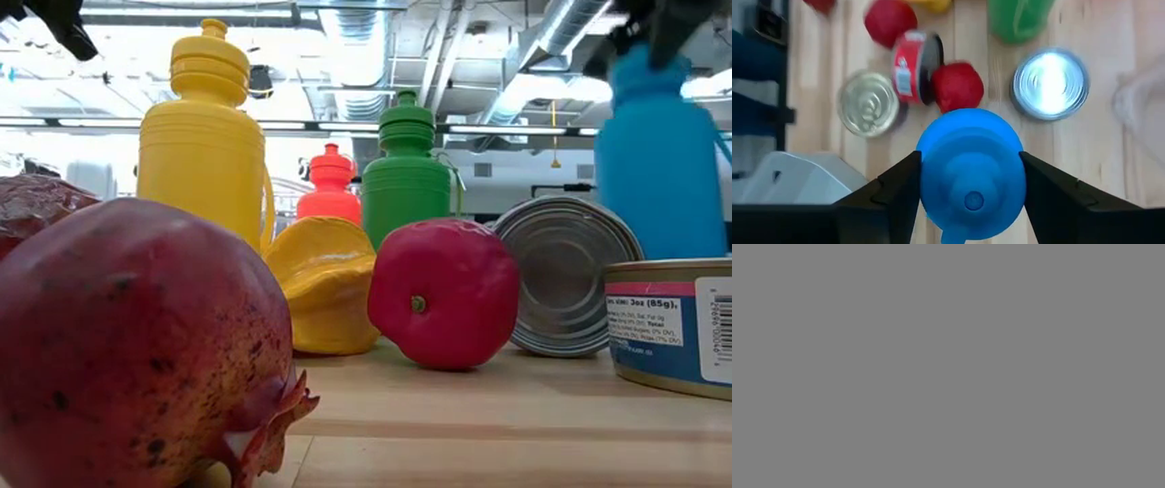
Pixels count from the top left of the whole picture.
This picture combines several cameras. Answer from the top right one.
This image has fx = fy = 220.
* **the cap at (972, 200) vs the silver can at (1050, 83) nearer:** cap
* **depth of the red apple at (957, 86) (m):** 0.237
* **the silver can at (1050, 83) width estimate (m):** 0.083
